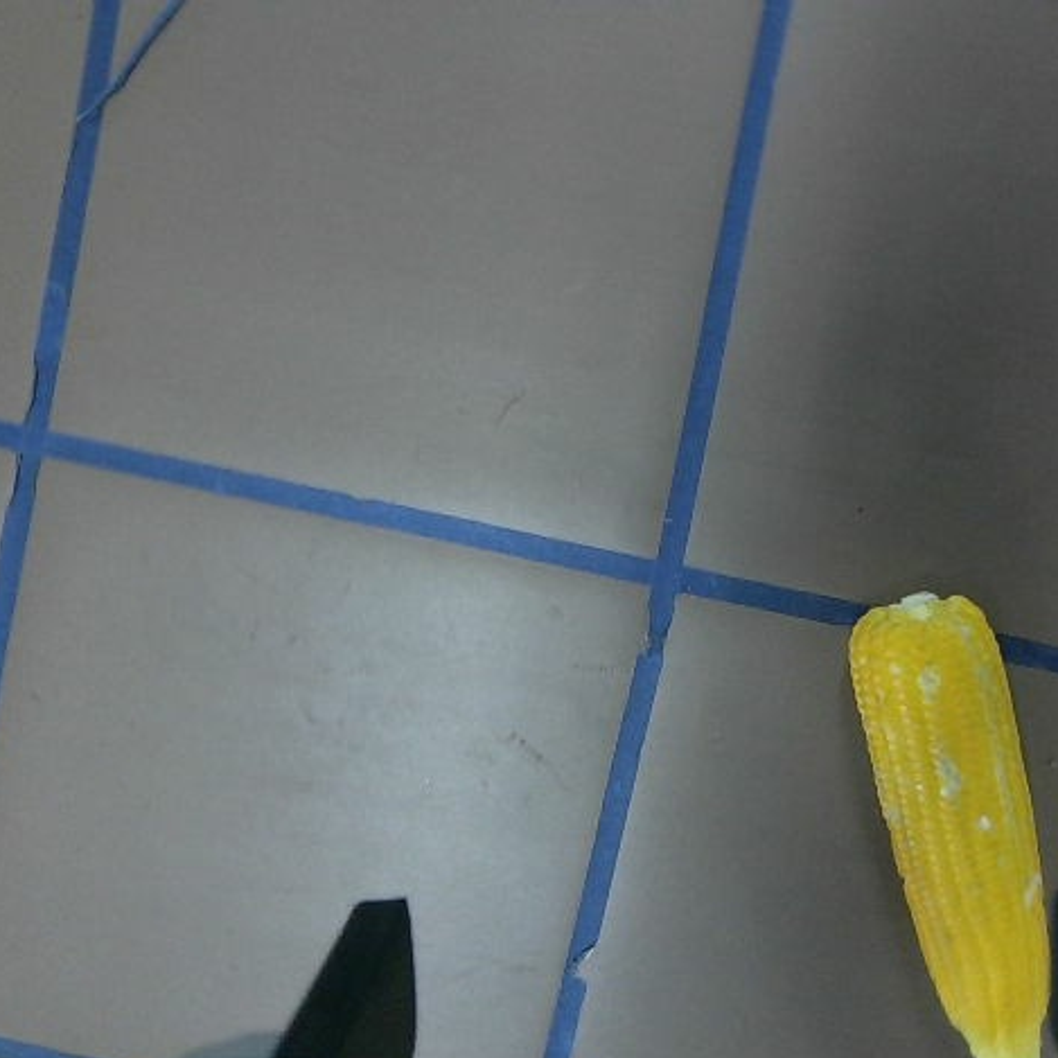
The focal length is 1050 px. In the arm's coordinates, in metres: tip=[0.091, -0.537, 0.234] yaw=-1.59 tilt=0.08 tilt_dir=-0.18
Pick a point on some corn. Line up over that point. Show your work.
Corn: pixel (930, 677)
Going straight down, the gripper lands at: (673, 677)
Offset right in the picture ~ 0.084 m
Offset up in the picture ~ 0.006 m
Picture right, in the arm's axes = (cos(yaw), sin(yaw)) = (cos(-1.59), sin(-1.59)) = (-0.019, -1.000)
Picture up, in the arm's axes = (-sin(yaw), cos(yaw)) = (1.000, -0.019)
Move = offset right * picture right + offset up * picture up = 0.084 * (-0.019, -1.000) + 0.006 * (1.000, -0.019) = (0.004, -0.084) m
Target = tip + move = (0.091, -0.537) + (0.004, -0.084) = (0.095, -0.621) m
Distance to move = sqrt(0.004**2 + (-0.084)**2) = 0.084 m
Lined up to begin with (within 0.02 m)? 0.084 >= 0.02, so no
